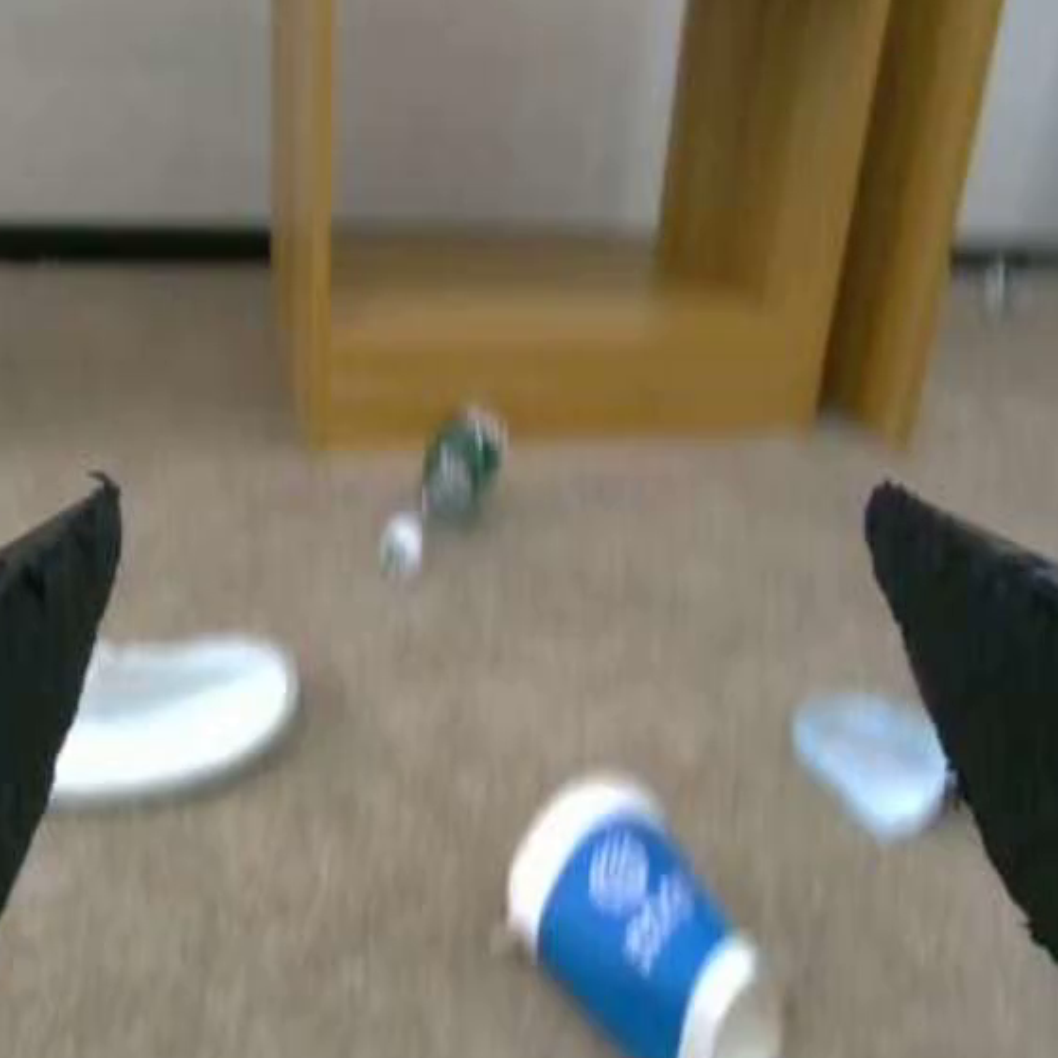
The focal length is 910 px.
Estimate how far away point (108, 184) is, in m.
1.357
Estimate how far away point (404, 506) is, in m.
0.838
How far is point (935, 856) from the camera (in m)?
0.543
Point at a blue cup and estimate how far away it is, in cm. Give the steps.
Position in the image: (614, 911)
Edge pixels: (577, 1000), (716, 905)
Size in the image = √((716 - 577)² + (1000 - 905)²) = 168 px
True size ≈ 7.4 cm
Distance from the camera = focal length · true size / size in the image = 910 · 7.4 / 168 = 40.1 cm
